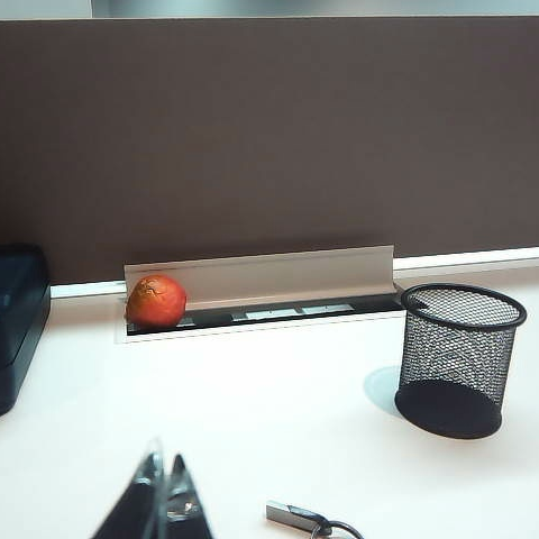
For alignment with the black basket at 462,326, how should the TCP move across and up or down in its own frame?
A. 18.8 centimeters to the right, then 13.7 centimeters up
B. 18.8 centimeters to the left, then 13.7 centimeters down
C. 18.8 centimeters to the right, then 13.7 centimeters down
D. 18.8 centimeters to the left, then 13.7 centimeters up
C
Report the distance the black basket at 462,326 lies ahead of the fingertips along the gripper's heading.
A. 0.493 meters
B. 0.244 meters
B
